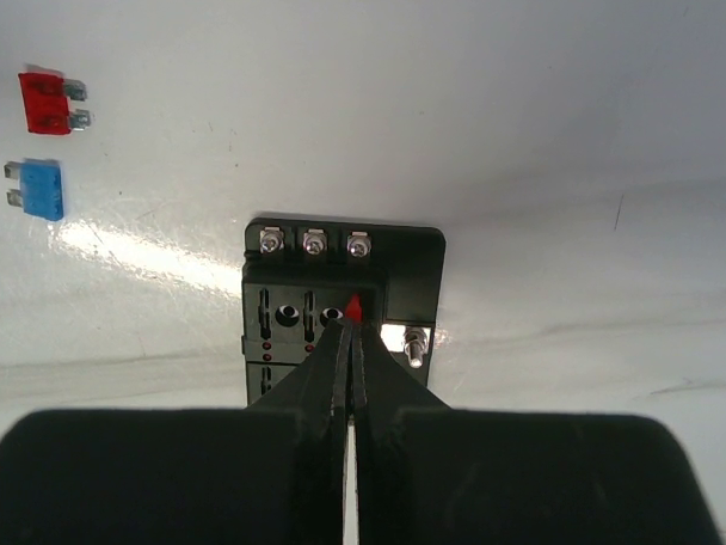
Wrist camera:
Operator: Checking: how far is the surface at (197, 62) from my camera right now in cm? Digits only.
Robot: 14.6
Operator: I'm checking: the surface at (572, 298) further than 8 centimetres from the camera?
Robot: yes
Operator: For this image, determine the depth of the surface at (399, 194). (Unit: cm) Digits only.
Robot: 16.2
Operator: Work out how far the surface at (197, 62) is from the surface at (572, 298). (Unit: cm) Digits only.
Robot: 15.4
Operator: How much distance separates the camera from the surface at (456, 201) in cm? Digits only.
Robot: 16.2
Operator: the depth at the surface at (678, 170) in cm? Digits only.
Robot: 15.5
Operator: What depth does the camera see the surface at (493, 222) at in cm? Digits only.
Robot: 16.5
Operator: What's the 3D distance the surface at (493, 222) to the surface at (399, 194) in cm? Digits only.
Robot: 3.5
